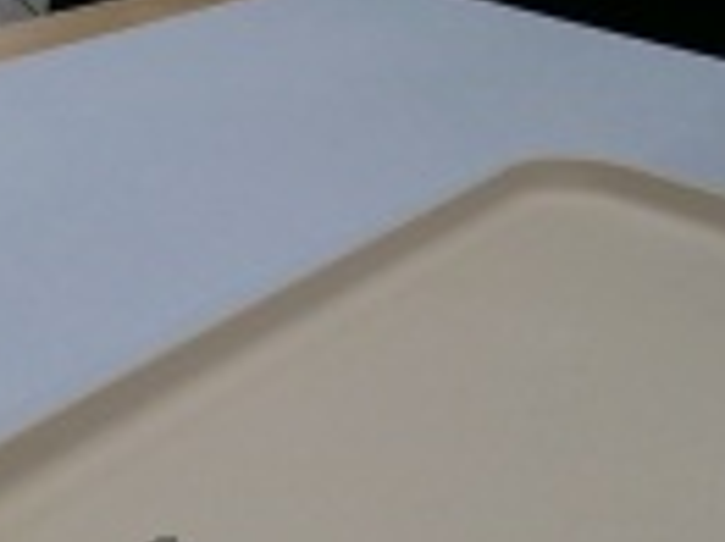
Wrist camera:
Comparing how far the spot at pixel x=334, y=8 and the spot at pixel x=672, y=334 are from the camera, the nearer is the spot at pixel x=672, y=334.
Comparing how far the spot at pixel x=113, y=279 and the spot at pixel x=58, y=450 are from the camera, the nearer is the spot at pixel x=58, y=450.
Comparing how far the spot at pixel x=650, y=113 and the spot at pixel x=41, y=345 are from the camera, the nearer is the spot at pixel x=41, y=345.
The spot at pixel x=700, y=467 has a depth from the camera of 0.29 meters.
The direct distance between the spot at pixel x=113, y=279 and the spot at pixel x=58, y=450 works out to 0.10 meters.
The Euclidean distance from the spot at pixel x=700, y=467 to the spot at pixel x=41, y=345 measures 0.17 meters.
